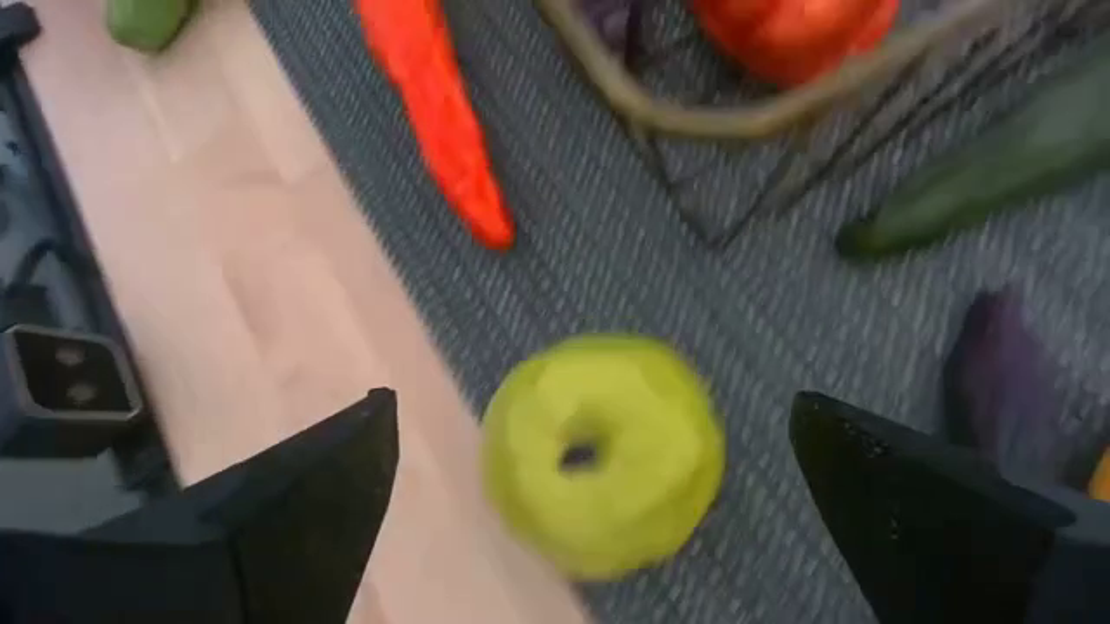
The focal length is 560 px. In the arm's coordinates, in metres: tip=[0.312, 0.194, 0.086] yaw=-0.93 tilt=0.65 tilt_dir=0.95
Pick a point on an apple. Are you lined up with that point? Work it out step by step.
Apple: at (604, 453)
Spot straight below the gripper: (622, 423)
Error right in the image ≈ -0.005 m
Error up in the image ≈ -0.008 m
Image right, in the arm's axes = (cos(yaw), sin(yaw)) = (cos(-0.93), sin(-0.93)) = (0.598, -0.802)
Image up, in the arm's axes = (-sin(yaw), cos(yaw)) = (0.802, 0.598)
Move = error right × image right + error up × image up = -0.005 × (0.598, -0.802) + (-0.008) × (0.802, 0.598) = (-0.009, -0.001) m
Target = tip + move = (0.312, 0.194) + (-0.009, -0.001) = (0.303, 0.193) m
Length of the move = √((-0.009)² + (-0.001)²) = 0.009 m
Lined up (within 0.02 m)? 0.009 < 0.02, so yes
